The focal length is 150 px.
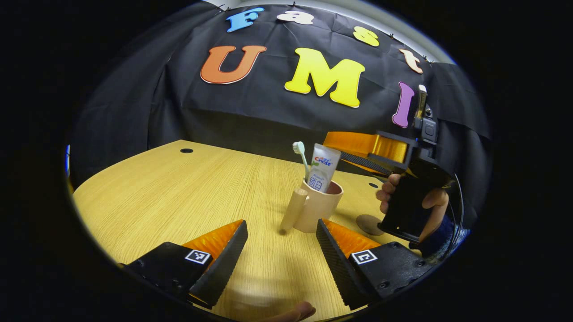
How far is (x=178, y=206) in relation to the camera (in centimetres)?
18.9

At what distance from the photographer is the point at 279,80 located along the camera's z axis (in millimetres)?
475

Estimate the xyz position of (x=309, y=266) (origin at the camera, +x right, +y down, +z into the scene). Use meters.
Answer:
(0.034, 0.158, 0.147)

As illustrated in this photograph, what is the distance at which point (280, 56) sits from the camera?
440 millimetres

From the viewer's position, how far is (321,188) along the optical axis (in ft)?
0.634

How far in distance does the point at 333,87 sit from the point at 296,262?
637mm

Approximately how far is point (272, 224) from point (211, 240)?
143 millimetres

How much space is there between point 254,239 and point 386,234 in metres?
0.285

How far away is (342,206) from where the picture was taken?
12.77 inches

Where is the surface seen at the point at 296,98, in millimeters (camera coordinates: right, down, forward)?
(46, -291, 499)

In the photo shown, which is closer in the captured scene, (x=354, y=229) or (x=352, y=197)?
(x=354, y=229)

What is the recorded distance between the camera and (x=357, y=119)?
53.3 cm

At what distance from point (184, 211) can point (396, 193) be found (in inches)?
13.27

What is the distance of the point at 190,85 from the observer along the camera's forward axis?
0.442 meters

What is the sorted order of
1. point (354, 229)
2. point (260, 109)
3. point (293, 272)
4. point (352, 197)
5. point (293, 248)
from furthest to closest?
point (260, 109), point (352, 197), point (354, 229), point (293, 248), point (293, 272)

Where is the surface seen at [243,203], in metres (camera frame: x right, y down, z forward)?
(-0.079, 0.084, 0.258)

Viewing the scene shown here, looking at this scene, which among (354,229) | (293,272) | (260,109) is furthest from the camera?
(260,109)

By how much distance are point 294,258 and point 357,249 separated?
0.387ft

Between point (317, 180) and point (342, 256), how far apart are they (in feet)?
0.423

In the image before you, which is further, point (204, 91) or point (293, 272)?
point (204, 91)

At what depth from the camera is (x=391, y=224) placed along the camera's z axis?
5.76 inches

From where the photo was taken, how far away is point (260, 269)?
131mm
